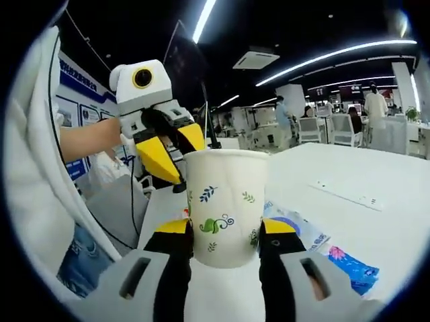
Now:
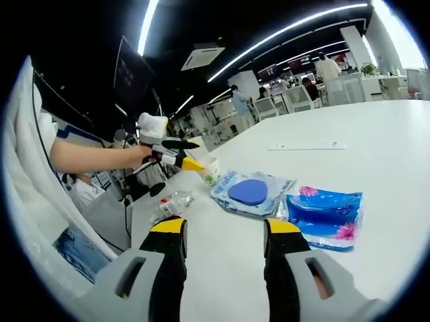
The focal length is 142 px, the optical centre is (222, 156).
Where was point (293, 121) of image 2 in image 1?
[336, 156]
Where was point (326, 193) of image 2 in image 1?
[351, 260]
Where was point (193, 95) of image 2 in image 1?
[238, 95]
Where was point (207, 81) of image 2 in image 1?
[256, 85]
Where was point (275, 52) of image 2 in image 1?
[327, 72]
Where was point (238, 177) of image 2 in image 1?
[273, 210]
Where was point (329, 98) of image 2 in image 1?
[372, 135]
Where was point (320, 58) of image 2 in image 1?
[372, 90]
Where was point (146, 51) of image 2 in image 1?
[201, 40]
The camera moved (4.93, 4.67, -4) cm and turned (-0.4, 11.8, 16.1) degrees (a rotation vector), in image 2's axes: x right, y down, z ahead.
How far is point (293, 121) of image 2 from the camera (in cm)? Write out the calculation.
Same point in image 1: (336, 156)
Lens distortion: too large to triangulate
Depth by eye ≈ 72.1 cm
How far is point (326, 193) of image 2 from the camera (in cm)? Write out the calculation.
Same point in image 1: (351, 260)
Lens distortion: too large to triangulate
Depth by eye ≈ 19.6 cm
